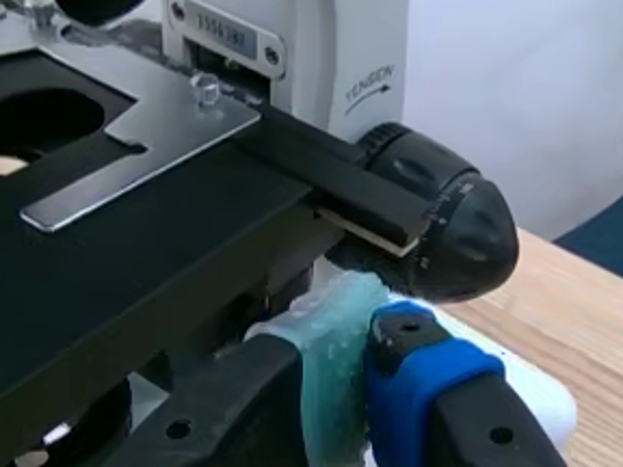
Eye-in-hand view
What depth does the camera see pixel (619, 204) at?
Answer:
1070 millimetres
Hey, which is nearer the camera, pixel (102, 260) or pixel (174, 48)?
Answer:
pixel (102, 260)
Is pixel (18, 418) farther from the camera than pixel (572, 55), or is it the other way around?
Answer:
pixel (572, 55)
